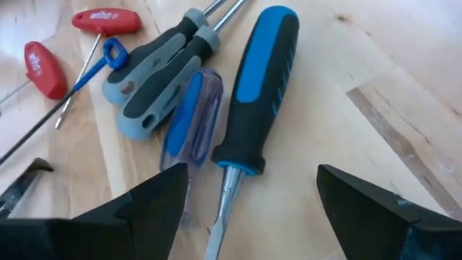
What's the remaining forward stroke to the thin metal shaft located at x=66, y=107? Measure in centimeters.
10.0 cm

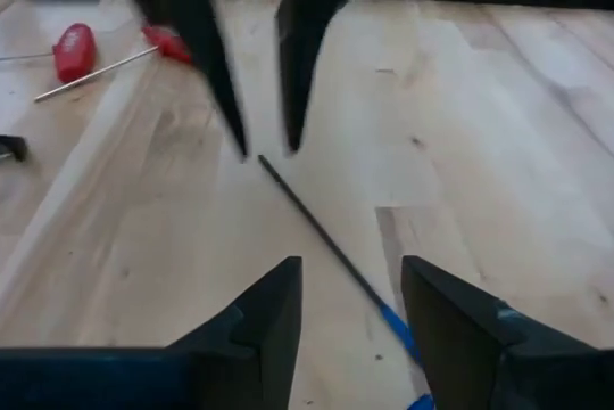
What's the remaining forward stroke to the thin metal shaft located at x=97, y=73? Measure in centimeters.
19.5 cm

